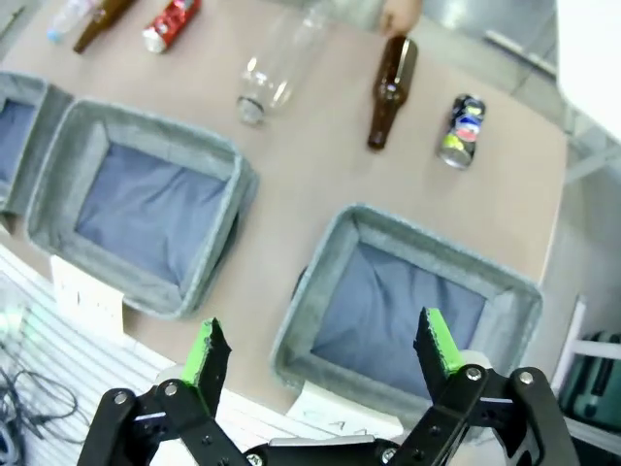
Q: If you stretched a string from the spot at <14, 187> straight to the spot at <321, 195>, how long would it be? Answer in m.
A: Approximately 0.488 m
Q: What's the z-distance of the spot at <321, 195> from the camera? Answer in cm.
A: Approximately 48.3 cm
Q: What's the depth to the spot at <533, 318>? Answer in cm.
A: Approximately 37.0 cm
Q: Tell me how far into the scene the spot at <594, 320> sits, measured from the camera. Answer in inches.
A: Approximately 41.7 in
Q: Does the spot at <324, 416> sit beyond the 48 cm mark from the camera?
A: Nope
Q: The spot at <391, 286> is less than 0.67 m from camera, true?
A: Yep
